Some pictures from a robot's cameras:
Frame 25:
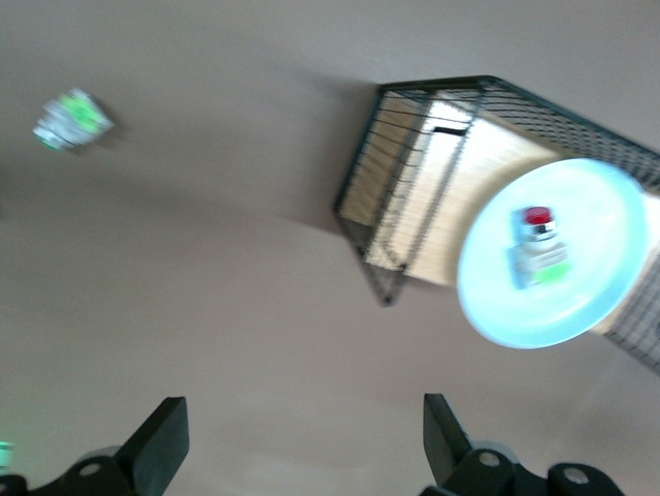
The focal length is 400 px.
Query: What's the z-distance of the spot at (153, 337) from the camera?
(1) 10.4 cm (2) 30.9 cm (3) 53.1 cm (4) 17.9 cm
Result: 3
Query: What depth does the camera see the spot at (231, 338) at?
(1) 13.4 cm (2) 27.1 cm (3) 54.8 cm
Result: 3
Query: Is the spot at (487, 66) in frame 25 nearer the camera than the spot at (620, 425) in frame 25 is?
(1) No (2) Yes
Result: 2
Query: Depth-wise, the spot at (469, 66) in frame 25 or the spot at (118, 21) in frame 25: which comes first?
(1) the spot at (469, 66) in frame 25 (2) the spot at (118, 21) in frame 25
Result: 2
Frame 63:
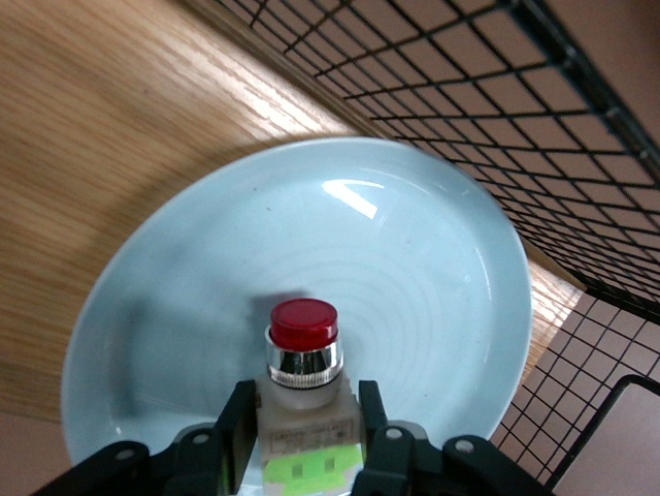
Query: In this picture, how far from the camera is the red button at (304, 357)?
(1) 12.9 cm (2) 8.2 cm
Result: 1
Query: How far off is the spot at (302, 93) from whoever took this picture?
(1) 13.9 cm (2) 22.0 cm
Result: 1
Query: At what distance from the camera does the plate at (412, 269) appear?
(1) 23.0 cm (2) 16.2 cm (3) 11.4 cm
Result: 2
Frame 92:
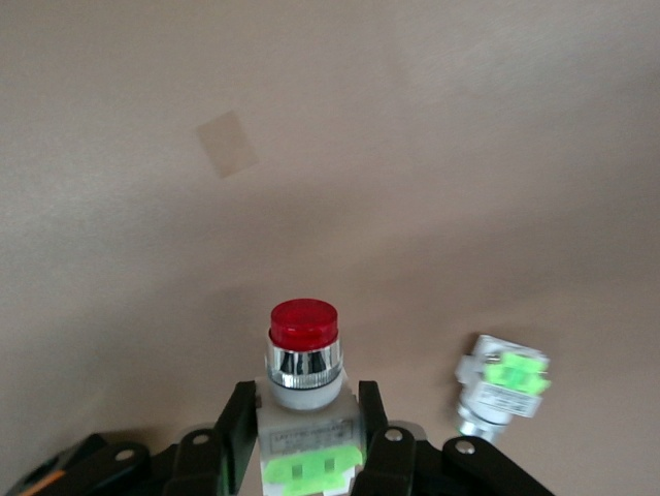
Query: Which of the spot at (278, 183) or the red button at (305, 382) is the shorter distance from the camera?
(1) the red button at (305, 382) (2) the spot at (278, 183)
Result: 1
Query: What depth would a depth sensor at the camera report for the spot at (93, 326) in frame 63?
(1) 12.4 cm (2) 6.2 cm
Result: 1
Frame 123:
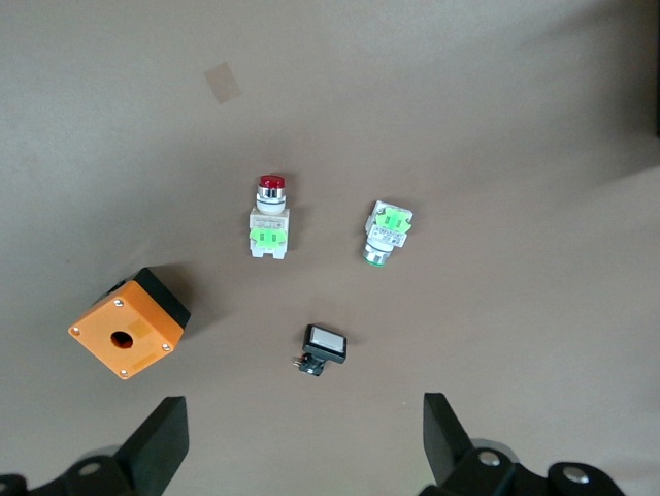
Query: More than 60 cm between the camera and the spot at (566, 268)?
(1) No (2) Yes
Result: 1
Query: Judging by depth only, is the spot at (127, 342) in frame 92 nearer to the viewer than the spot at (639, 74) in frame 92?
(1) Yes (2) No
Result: 2
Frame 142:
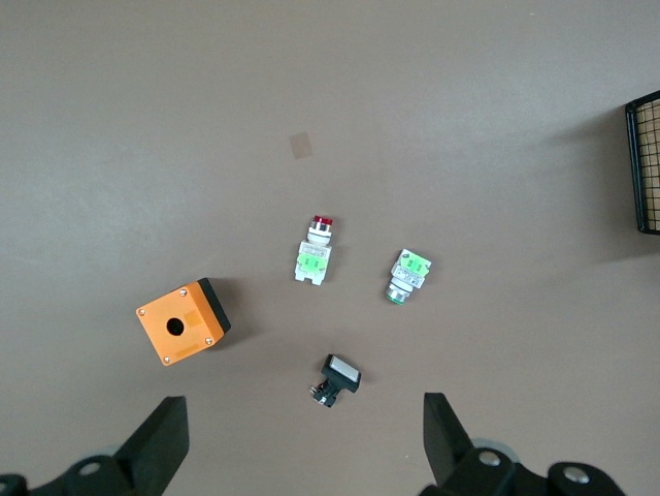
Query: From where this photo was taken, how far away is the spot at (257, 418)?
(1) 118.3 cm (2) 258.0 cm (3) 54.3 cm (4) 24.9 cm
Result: 3
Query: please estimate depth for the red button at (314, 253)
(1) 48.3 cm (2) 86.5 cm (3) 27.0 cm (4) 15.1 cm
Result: 1
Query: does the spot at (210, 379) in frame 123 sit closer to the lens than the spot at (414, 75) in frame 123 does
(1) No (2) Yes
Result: 1
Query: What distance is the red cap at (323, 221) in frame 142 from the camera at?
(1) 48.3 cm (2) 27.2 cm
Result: 1
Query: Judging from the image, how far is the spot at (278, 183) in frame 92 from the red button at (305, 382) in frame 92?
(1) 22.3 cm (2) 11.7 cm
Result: 2
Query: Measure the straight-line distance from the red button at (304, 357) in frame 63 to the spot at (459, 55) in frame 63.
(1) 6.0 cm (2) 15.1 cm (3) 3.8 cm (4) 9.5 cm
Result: 4
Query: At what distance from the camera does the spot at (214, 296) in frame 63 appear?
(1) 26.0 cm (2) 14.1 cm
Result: 2
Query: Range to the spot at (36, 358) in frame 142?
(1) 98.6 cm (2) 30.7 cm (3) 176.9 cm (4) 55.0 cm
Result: 4
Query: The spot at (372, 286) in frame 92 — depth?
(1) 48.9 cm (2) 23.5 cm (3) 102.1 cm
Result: 2
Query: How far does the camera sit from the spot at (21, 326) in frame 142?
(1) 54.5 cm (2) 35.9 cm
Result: 1
